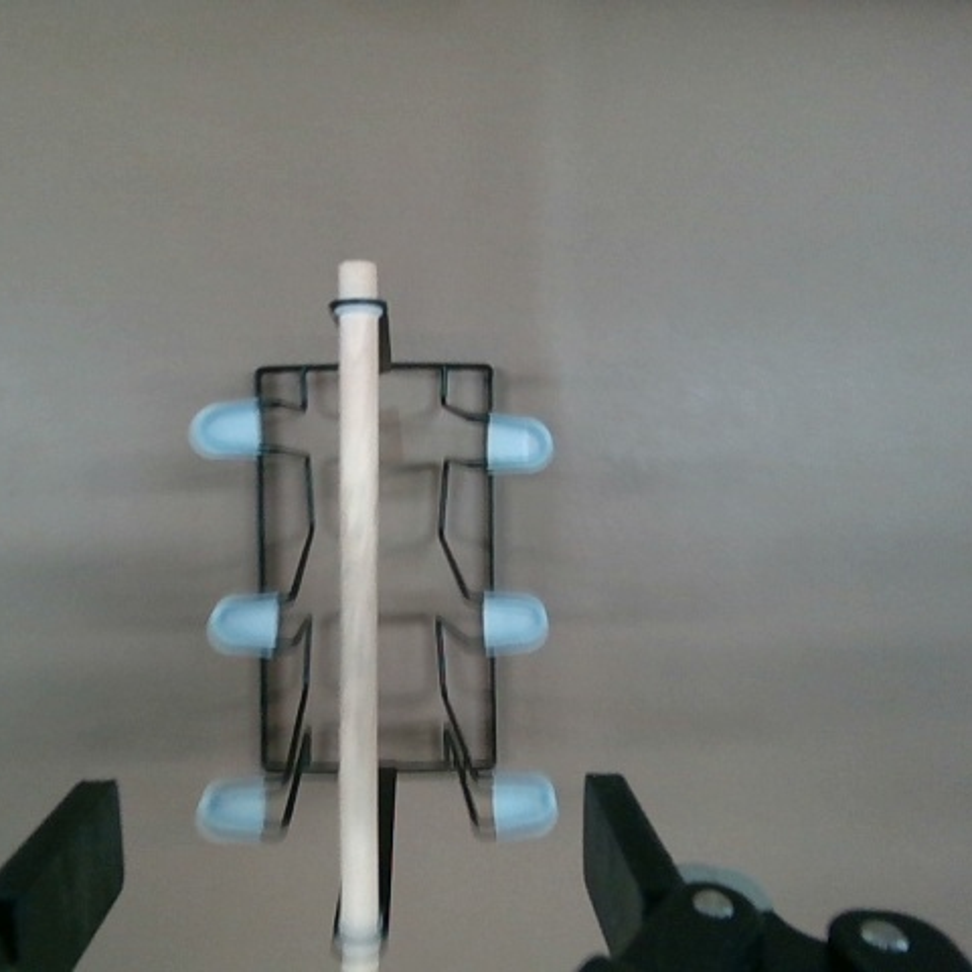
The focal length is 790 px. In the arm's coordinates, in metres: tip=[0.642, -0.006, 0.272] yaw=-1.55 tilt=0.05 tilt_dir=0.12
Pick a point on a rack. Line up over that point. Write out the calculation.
Rack: at (371, 608)
Where the gripper would land: (375, 673)
Offset right in the picture ≈ -0.001 m
Offset up in the picture ≈ 0.021 m
Picture right, in the arm's axes = (cos(yaw), sin(yaw)) = (cos(-1.55), sin(-1.55)) = (0.021, -1.000)
Picture up, in the arm's axes = (-sin(yaw), cos(yaw)) = (1.000, 0.021)
Move = offset right * picture right + offset up * picture up = -0.001 * (0.021, -1.000) + 0.021 * (1.000, 0.021) = (0.021, 0.001) m
New position = tip + move = (0.642, -0.006) + (0.021, 0.001) = (0.663, -0.005) m
Length of the move = sqrt(0.021^2 + 0.001^2) = 0.021 m
Lined up to begin with (within 0.02 m)? 0.021 >= 0.02, so no
